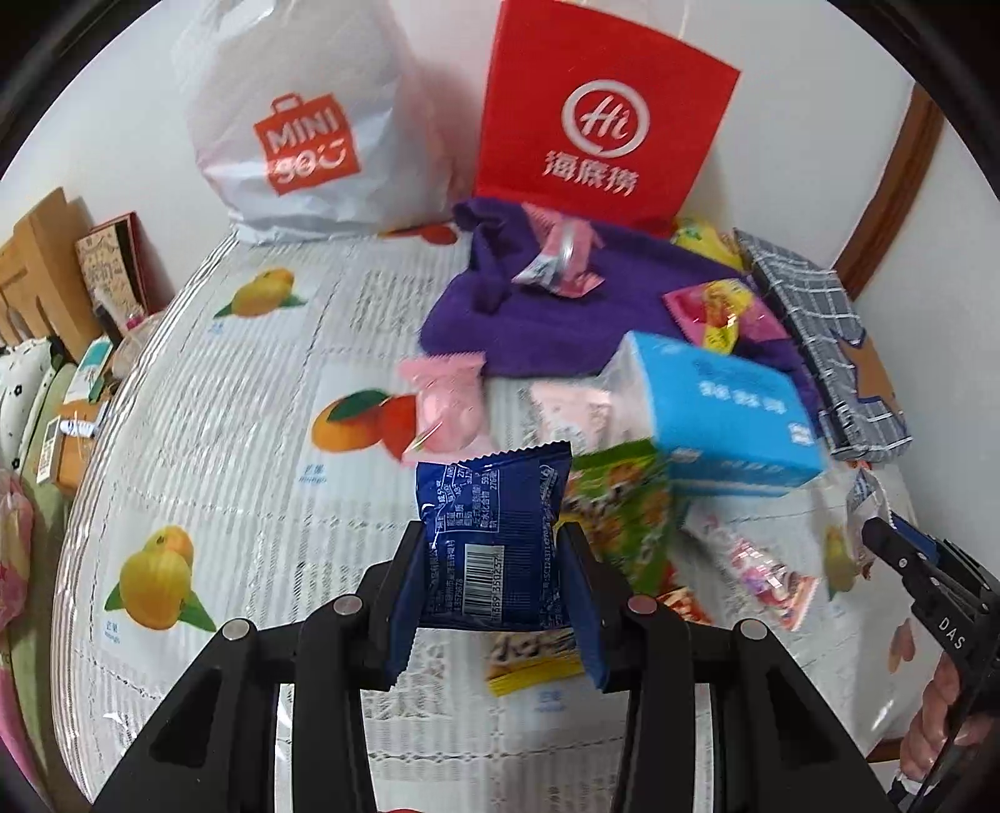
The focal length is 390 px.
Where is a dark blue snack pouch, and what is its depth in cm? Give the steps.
Position in the image: (487, 512)
Opposite edges: (494, 454), (494, 630)
Span in the image = 630 - 454 = 176 px
Actual span ≈ 5.3 cm
Depth = focal length × actual span / span in the image = 390 × 5.3 / 176 = 11.7 cm
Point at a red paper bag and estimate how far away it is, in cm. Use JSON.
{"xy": [602, 117], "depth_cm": 26.0}
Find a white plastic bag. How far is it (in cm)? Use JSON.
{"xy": [314, 134], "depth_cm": 22.8}
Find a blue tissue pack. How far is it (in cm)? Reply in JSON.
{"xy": [730, 424], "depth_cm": 19.1}
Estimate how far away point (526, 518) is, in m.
0.110
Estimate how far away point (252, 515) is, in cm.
17.8
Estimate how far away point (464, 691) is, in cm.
14.9
